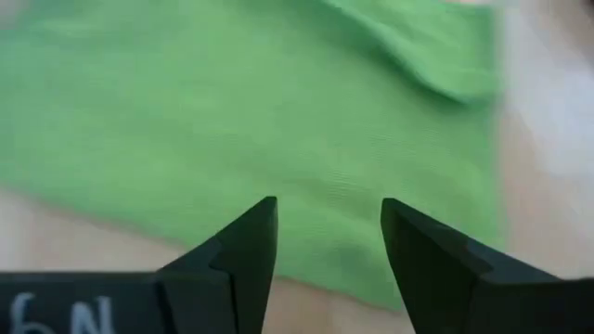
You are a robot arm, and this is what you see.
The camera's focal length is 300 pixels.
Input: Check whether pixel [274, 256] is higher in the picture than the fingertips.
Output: no
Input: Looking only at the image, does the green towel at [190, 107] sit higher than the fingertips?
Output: yes
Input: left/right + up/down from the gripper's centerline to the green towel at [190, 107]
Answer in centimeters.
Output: 7cm left, 3cm up
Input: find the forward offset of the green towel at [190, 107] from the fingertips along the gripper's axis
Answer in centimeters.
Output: around 8cm
